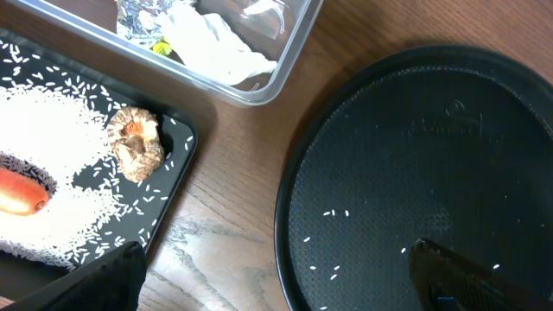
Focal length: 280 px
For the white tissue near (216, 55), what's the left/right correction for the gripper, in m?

left by 0.054 m

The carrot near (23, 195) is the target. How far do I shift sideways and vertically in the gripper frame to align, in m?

left by 0.209 m, down by 0.057 m

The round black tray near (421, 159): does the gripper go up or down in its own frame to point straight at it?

down

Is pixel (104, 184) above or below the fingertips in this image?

above

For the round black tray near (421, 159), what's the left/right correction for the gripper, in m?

right by 0.149 m

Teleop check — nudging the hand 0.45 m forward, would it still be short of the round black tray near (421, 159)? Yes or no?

no

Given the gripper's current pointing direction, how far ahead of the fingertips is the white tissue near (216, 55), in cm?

18.7 cm

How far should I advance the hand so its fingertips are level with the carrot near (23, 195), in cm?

11.9 cm

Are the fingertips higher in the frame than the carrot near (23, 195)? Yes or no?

no

